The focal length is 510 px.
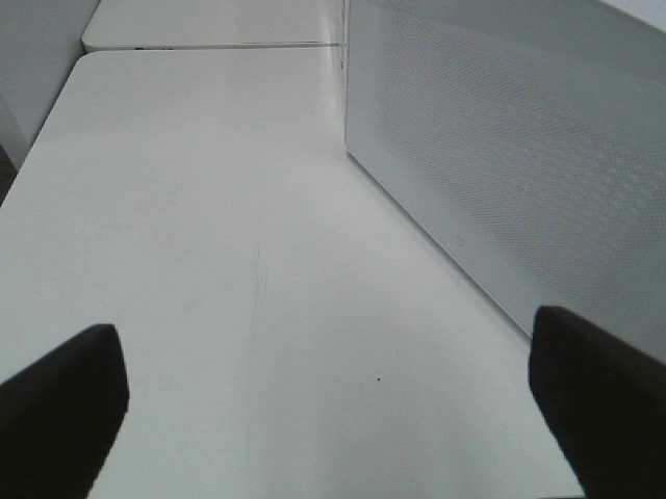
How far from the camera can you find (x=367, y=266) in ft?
1.468

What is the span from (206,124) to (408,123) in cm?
26.3

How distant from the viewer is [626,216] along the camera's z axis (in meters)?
0.279

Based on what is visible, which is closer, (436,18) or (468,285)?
(436,18)

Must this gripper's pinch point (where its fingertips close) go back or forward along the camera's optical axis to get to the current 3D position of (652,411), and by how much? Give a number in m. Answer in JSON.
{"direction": "back", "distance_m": 0.040}

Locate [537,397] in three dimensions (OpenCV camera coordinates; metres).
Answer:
(0.048, 0.039, 0.119)

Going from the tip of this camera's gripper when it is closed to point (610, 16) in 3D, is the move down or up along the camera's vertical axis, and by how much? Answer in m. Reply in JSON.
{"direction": "up", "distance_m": 0.133}

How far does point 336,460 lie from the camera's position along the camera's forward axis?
340mm

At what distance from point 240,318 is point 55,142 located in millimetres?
326

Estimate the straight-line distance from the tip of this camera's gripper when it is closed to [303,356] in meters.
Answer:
0.279

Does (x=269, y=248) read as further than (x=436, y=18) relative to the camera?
Yes

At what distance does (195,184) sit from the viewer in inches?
20.55

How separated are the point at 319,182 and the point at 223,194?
0.319ft

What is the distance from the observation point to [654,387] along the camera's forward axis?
83mm

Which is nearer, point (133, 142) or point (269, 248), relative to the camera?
point (269, 248)

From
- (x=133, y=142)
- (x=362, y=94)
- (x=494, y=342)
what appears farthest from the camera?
(x=133, y=142)

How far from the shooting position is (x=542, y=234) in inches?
13.39

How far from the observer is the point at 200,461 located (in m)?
0.342

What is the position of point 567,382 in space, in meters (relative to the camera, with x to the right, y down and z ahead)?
(0.048, 0.032, 0.106)

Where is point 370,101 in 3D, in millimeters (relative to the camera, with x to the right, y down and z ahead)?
(37, -115, 471)

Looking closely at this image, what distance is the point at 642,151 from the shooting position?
0.258 meters

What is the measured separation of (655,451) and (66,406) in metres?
0.101

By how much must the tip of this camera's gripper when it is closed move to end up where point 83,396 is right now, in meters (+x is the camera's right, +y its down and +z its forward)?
(-0.049, 0.002, -0.019)

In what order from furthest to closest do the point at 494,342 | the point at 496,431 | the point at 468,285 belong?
the point at 468,285 > the point at 494,342 > the point at 496,431

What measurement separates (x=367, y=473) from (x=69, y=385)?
0.919 ft

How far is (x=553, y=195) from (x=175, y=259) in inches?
12.27

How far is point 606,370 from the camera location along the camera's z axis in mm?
93
